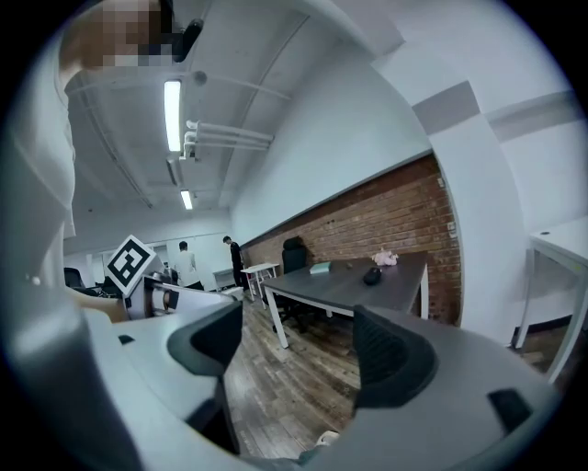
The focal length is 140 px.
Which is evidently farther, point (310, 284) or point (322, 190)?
point (322, 190)

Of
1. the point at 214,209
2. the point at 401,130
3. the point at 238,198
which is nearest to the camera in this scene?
the point at 401,130

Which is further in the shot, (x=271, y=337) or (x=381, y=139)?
(x=271, y=337)

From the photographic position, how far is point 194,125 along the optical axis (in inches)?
50.20

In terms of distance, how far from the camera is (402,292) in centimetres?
43.4

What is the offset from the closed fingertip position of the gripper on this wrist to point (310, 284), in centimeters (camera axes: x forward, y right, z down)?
(77.1, 9.8, 27.0)

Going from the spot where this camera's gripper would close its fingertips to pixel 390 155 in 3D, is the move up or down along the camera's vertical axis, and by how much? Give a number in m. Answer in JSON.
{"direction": "up", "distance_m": 0.636}

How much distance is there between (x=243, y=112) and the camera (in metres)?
1.644

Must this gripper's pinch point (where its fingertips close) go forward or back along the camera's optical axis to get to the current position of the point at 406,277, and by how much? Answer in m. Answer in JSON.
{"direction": "forward", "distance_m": 0.438}

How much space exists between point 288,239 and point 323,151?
1251 mm

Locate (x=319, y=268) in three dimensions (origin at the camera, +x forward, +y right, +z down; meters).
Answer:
(1.197, 0.204, 0.289)

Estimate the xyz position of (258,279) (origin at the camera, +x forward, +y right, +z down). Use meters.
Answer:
(2.323, -0.657, 0.766)

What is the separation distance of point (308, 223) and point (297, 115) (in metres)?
1.443

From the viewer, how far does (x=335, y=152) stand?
3.811 ft

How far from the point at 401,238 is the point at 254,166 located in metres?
2.815

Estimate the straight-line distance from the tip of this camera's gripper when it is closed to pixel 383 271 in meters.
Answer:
0.827

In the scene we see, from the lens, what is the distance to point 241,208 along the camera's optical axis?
11.789 feet

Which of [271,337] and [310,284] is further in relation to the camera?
[271,337]

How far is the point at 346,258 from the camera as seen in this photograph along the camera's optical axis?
4.560ft

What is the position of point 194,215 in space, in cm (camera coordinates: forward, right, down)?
(417.3, -354.6, -68.9)

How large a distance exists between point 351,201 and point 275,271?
6.034 feet

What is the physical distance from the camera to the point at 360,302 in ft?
1.587

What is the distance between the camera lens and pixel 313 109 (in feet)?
4.100

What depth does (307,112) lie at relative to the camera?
1333 millimetres

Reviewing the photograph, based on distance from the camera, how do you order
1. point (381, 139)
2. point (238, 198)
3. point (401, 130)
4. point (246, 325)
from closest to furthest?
point (401, 130) < point (381, 139) < point (246, 325) < point (238, 198)

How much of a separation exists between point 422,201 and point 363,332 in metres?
1.171

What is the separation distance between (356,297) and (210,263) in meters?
4.840
